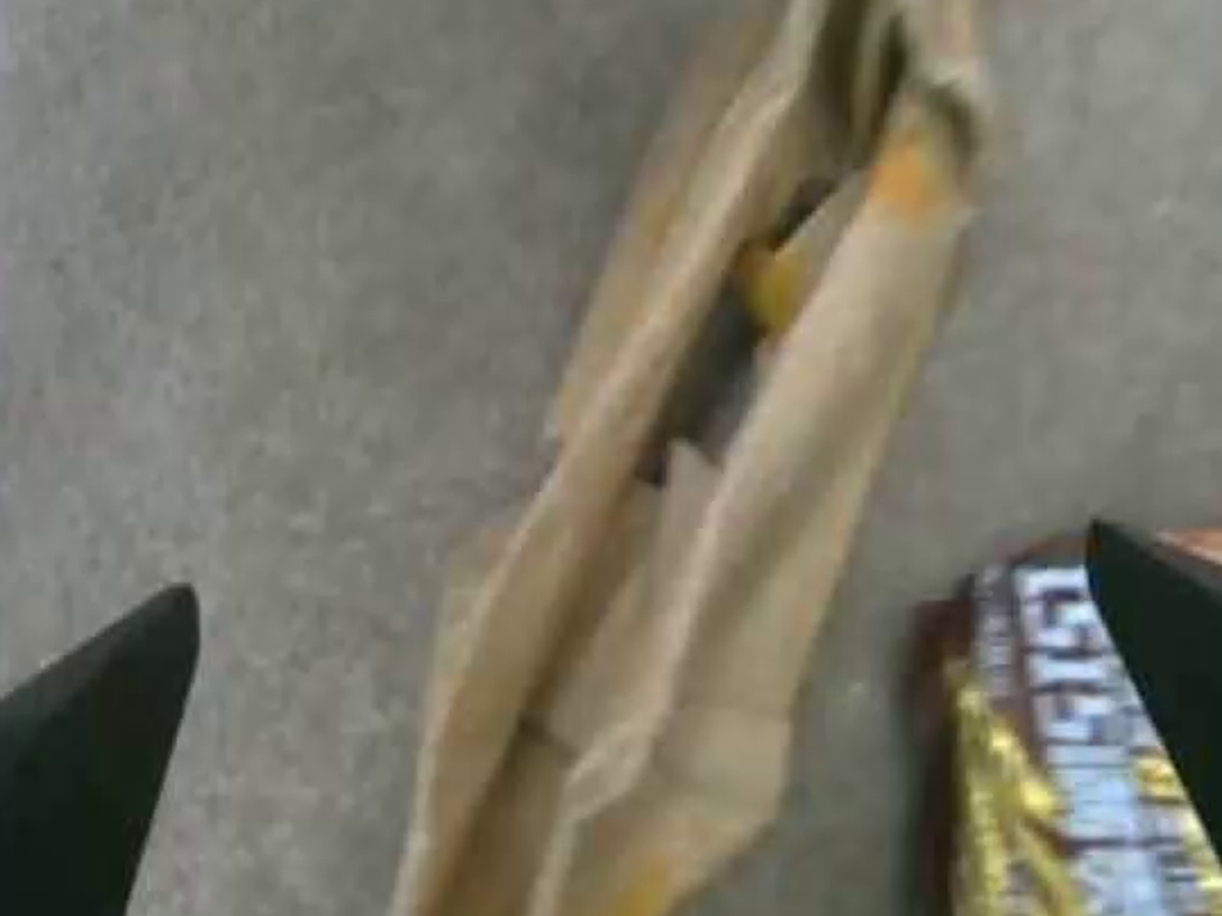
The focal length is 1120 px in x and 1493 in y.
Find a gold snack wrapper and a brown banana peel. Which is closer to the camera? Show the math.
Gold snack wrapper: at (1091, 842), depth ≈ 21.2 cm
Brown banana peel: at (703, 497), depth ≈ 23.3 cm
Comparison: 21.2 < 23.3
Answer: gold snack wrapper
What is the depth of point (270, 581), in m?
0.257
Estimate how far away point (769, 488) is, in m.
0.220
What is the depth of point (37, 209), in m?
0.287
